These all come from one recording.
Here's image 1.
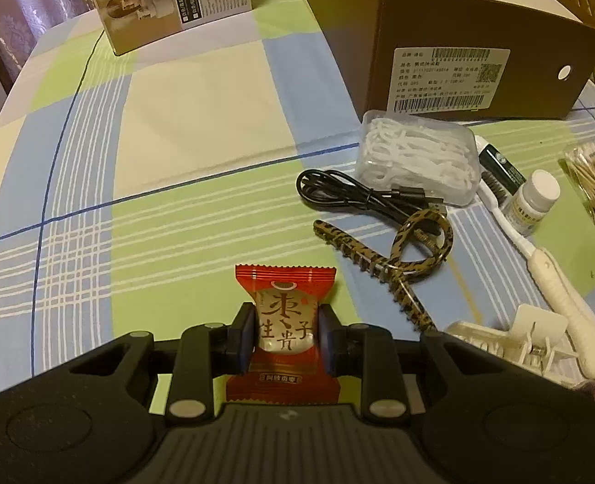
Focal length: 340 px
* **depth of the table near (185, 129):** 264 millimetres
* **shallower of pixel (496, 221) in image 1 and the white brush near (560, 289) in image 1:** the white brush near (560, 289) in image 1
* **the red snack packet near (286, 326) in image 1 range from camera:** 143 millimetres
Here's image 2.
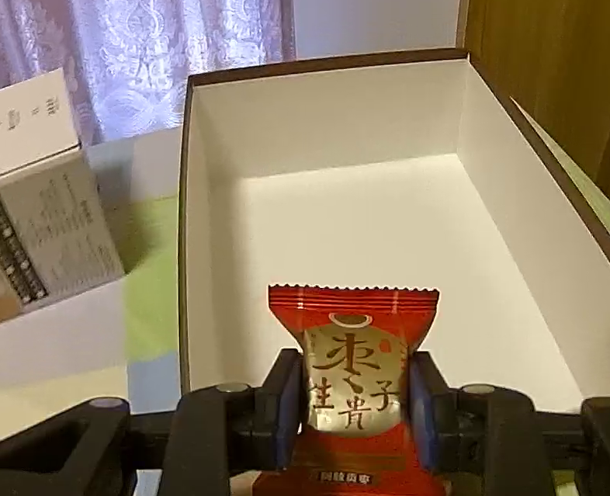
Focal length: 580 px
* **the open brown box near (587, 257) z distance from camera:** 331 millimetres
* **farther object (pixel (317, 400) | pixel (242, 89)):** pixel (242, 89)
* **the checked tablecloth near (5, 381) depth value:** 397 millimetres
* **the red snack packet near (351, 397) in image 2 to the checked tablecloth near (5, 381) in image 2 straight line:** 360 millimetres
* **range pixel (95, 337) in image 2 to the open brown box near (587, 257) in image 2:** 357 millimetres
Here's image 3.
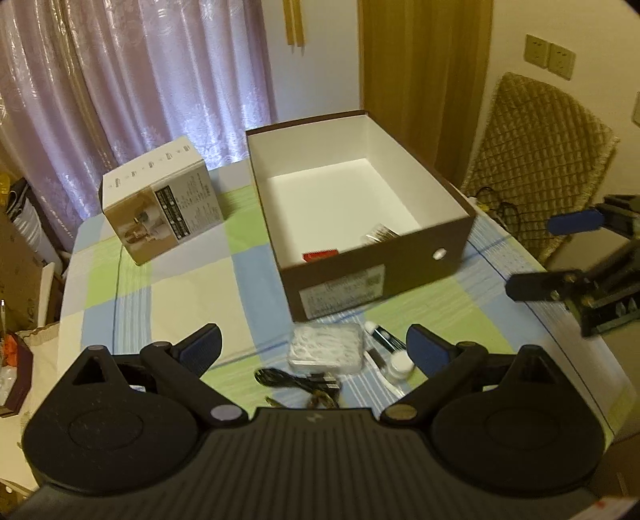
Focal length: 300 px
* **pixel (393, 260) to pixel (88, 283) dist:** 528 millimetres
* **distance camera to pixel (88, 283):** 442 millimetres
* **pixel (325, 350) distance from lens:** 331 millimetres
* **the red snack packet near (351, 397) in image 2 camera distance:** 141 millimetres
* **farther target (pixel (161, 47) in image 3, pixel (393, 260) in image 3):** pixel (161, 47) in image 3
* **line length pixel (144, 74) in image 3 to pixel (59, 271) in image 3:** 1077 millimetres
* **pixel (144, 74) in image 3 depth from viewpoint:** 1019 millimetres
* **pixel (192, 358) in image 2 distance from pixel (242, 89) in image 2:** 264 millimetres
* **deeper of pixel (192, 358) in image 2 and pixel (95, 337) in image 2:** pixel (95, 337) in image 2
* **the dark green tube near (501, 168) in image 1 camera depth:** 226 millimetres
